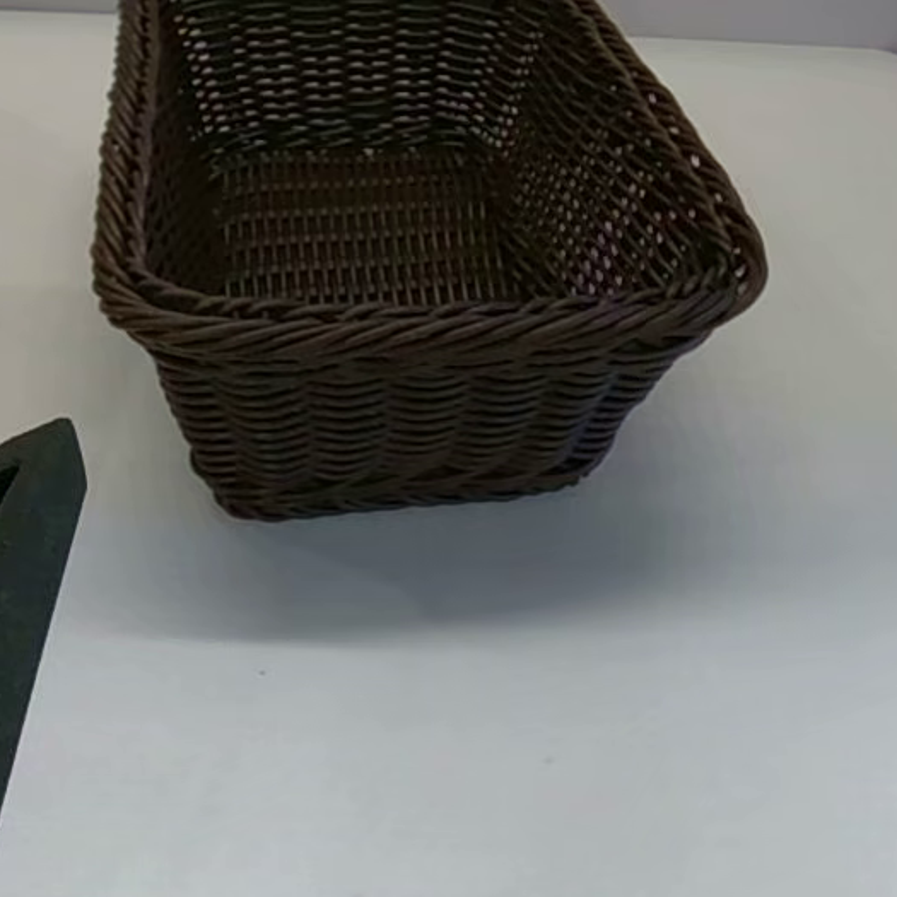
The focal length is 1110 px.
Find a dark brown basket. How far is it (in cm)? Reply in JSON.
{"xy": [426, 234], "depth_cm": 50.2}
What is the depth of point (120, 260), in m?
0.318
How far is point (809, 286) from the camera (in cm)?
48.7
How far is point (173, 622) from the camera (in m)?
0.338
